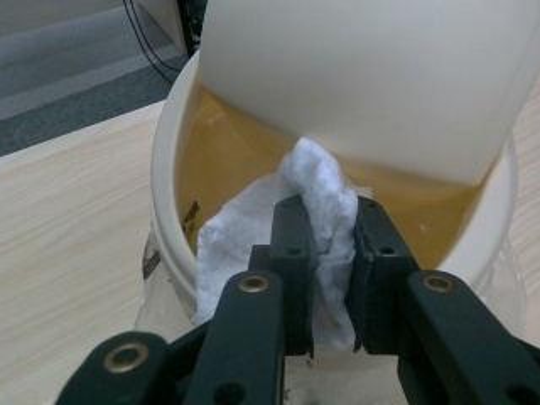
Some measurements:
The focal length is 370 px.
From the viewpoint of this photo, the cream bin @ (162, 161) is 12 cm away.
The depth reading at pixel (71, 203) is 30 cm.
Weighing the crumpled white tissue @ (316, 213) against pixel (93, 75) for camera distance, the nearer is the crumpled white tissue @ (316, 213).
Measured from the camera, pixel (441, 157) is 9 cm away.
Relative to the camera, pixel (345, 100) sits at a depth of 9 cm.
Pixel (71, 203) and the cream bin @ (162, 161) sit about 22 cm from each other.
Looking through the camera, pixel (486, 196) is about 10 cm away.
